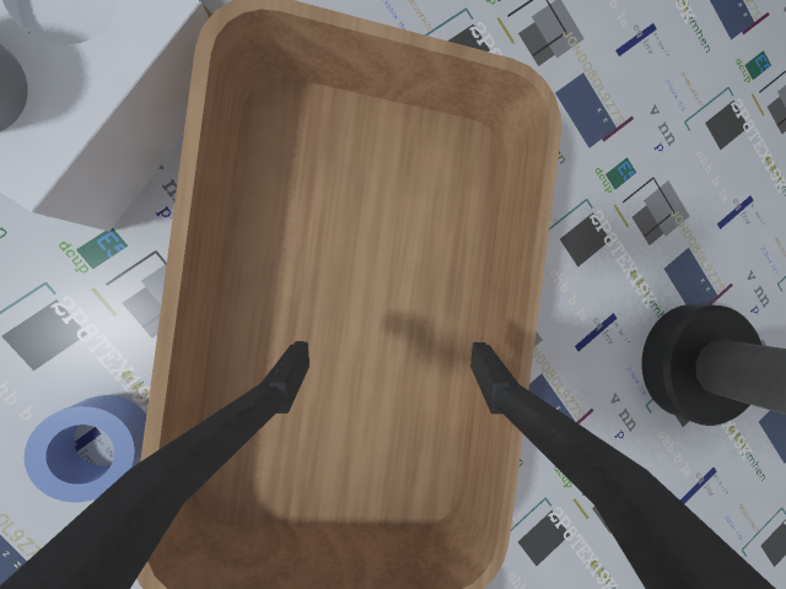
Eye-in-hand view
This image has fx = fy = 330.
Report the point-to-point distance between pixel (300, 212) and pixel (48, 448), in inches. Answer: 7.2 inches.
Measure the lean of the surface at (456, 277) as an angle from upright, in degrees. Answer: 90 degrees.
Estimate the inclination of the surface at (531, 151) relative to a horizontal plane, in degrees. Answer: 90 degrees.
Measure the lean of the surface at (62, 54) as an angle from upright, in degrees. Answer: 90 degrees.
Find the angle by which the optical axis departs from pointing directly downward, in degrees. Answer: 10 degrees.
